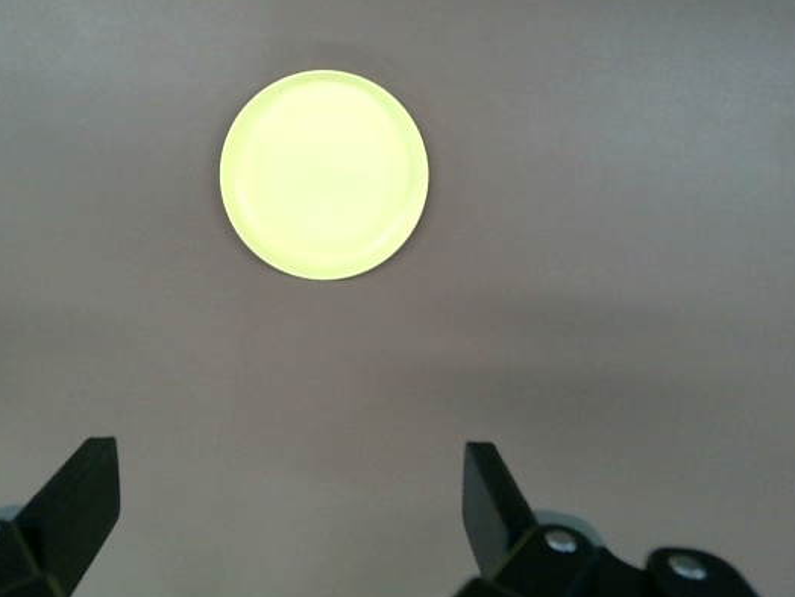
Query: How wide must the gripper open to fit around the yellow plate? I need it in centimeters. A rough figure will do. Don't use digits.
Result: eighteen centimetres
